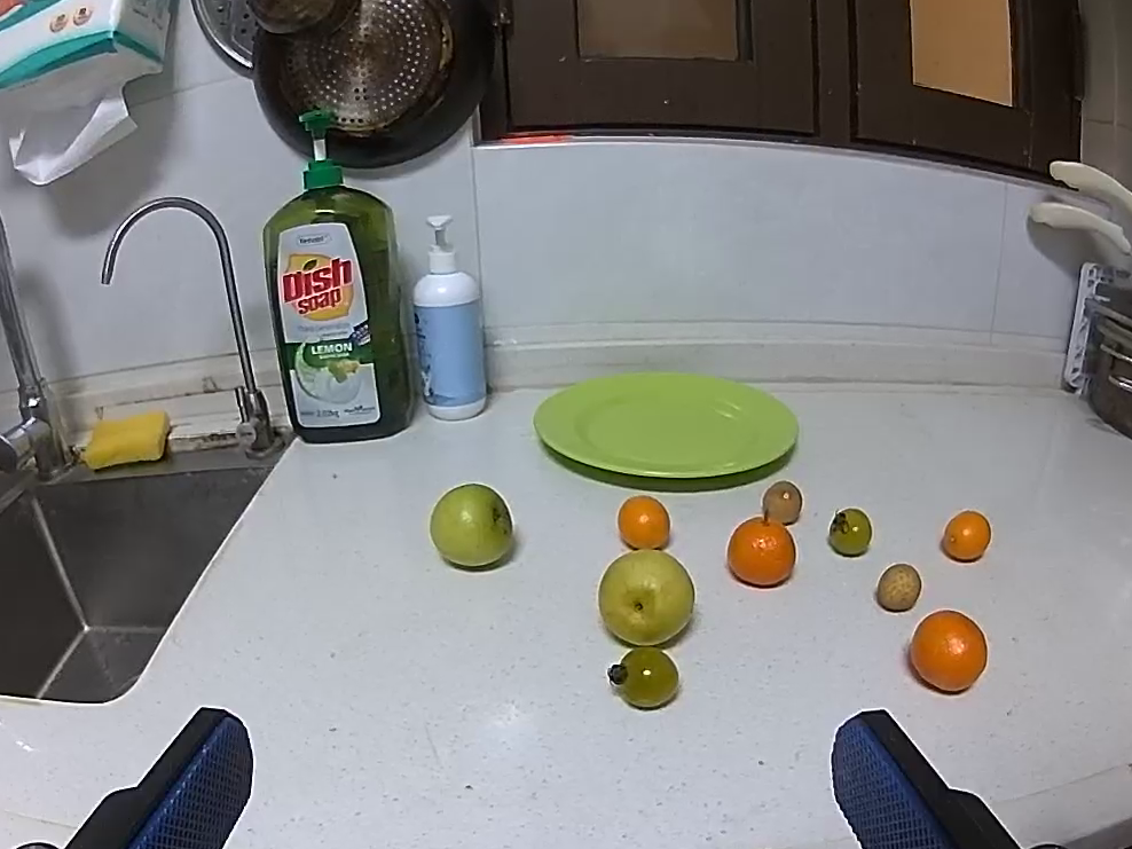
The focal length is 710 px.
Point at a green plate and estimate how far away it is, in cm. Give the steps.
Location: (674, 426)
Edges: (535, 426), (796, 426)
Size in pixels = 796 − 535 = 261 px
Real size ≈ 22.1 cm
Depth = focal length × real size ÷ size in pixels = 710 × 22.1 ÷ 261 = 60.1 cm
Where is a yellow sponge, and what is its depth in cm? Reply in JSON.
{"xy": [120, 442], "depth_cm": 64.1}
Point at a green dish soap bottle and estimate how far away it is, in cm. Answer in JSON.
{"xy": [330, 245], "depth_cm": 53.1}
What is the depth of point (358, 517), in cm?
50.1
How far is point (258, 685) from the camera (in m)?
0.346
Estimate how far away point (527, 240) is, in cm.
65.7
